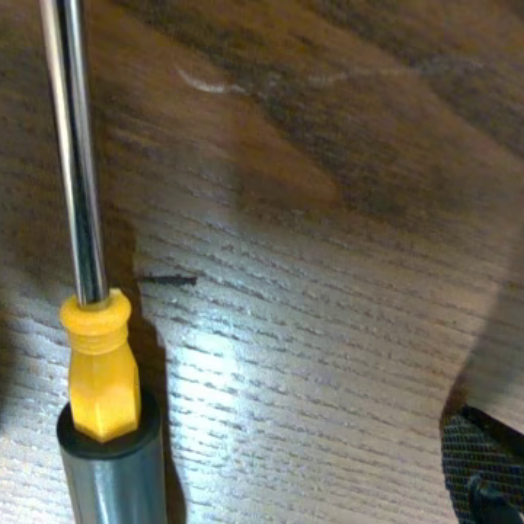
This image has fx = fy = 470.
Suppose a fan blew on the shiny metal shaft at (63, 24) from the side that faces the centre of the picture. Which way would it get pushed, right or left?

Left.

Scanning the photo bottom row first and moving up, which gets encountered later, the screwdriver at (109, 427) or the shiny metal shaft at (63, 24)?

The shiny metal shaft.

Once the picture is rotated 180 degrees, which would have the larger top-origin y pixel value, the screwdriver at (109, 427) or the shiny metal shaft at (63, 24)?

The shiny metal shaft.

